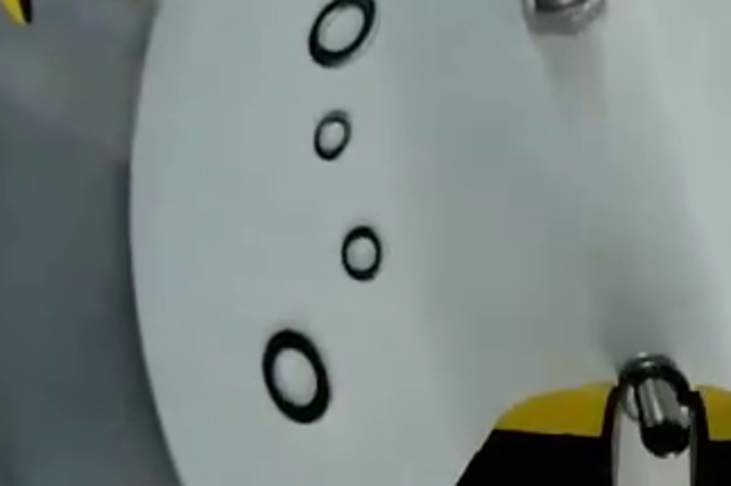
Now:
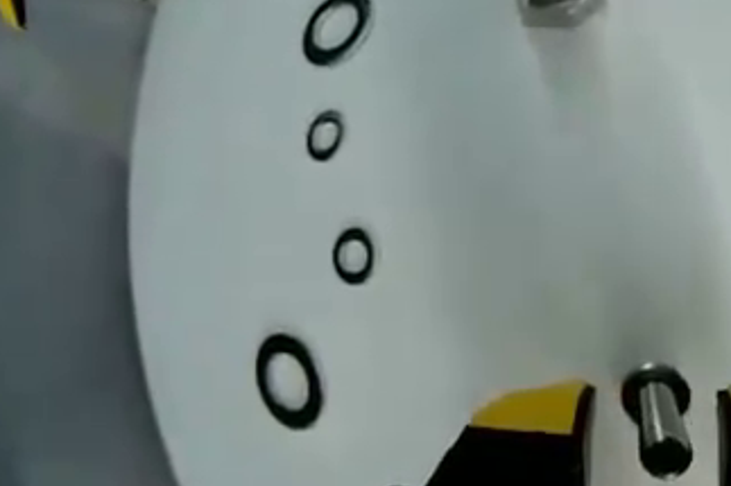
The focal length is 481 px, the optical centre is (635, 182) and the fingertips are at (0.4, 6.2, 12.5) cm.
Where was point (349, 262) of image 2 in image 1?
[358, 259]
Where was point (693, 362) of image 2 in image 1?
[687, 359]
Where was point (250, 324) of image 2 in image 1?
[256, 320]
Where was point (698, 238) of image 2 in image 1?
[687, 239]
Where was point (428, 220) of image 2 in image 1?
[435, 221]
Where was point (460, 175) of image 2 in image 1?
[466, 178]
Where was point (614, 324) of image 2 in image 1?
[608, 323]
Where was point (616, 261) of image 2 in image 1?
[610, 263]
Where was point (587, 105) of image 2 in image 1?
[586, 109]
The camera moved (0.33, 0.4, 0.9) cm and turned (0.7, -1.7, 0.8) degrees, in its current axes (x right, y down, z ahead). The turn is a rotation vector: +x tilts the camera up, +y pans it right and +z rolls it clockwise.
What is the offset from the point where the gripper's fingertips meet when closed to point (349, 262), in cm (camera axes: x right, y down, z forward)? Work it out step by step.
Match in image 1: (358, 259)
Lens distortion: too large to triangulate
Depth ≈ 13.9 cm
Right of the camera ≈ -9.5 cm
Down from the camera ≈ 2.7 cm
Offset = (right, down, depth) - fingertips = (-9.5, 2.7, 13.9) - (0.4, 6.2, 12.5) = (-9.9, -3.5, 1.4) cm
Between the fingers? no
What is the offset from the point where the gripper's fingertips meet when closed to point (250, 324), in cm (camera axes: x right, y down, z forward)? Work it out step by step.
Match in image 1: (256, 320)
Lens distortion: too large to triangulate
Depth ≈ 13.2 cm
Right of the camera ≈ -14.5 cm
Down from the camera ≈ 5.4 cm
Offset = (right, down, depth) - fingertips = (-14.5, 5.4, 13.2) - (0.4, 6.2, 12.5) = (-14.9, -0.8, 0.7) cm
Between the fingers? no
